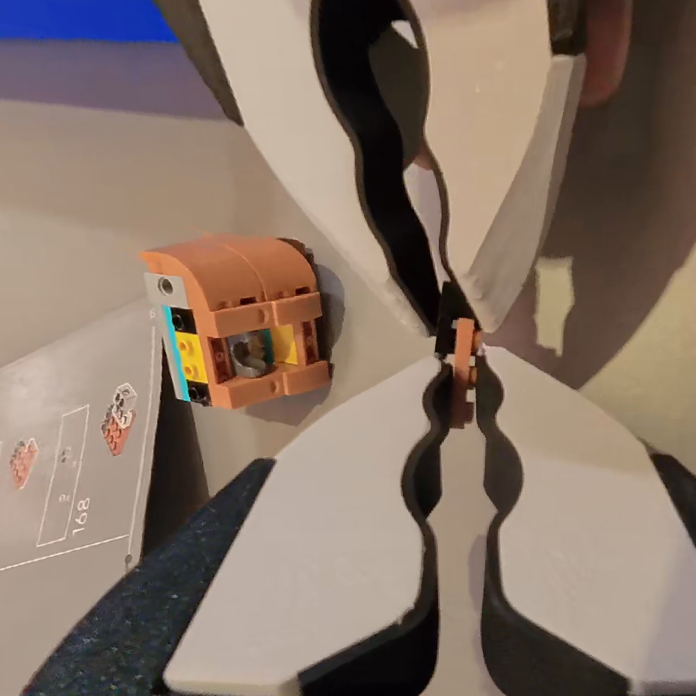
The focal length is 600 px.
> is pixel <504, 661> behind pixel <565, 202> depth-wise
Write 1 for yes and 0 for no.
0
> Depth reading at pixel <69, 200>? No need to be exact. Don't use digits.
thirty centimetres
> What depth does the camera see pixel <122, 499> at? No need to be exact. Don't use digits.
twenty-three centimetres
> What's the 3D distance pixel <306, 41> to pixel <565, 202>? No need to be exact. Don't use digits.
ten centimetres
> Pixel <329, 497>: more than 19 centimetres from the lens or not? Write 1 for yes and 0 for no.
0
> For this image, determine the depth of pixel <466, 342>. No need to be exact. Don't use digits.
thirteen centimetres
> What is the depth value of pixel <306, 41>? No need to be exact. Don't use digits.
eleven centimetres
